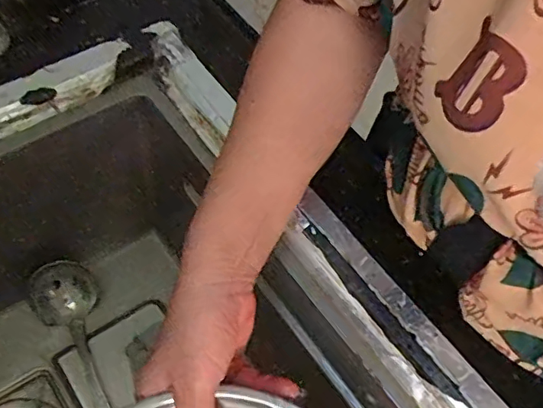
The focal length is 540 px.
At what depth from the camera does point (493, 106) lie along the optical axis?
0.661 ft

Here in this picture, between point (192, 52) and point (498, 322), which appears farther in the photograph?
point (192, 52)

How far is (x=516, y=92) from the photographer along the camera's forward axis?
0.20 m

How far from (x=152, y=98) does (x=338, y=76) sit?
0.564 ft

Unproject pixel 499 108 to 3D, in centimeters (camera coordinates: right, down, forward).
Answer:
(7.9, -3.3, 20.1)

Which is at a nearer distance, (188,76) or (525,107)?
(525,107)

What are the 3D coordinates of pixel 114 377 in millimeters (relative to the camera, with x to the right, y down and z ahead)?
(-159, 176, 521)

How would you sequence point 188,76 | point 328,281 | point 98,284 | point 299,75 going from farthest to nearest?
point 98,284, point 188,76, point 328,281, point 299,75

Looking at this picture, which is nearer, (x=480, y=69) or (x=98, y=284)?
(x=480, y=69)

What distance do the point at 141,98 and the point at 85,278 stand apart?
0.698 ft

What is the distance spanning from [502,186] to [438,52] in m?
0.06

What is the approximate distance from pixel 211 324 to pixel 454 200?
151 mm

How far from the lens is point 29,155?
0.41 metres

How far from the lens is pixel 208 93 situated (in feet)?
1.42

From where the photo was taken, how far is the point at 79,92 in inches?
16.82

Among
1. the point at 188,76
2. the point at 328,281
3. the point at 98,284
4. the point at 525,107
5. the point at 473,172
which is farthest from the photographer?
the point at 98,284

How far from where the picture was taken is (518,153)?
0.20 meters

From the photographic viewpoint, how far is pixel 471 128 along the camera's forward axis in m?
0.21

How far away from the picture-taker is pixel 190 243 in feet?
1.00

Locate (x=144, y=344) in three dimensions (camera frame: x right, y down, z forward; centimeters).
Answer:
(-12.2, 13.5, 49.8)

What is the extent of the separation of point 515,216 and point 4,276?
46.0cm

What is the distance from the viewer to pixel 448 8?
207 mm

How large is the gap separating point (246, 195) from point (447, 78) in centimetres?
13.6
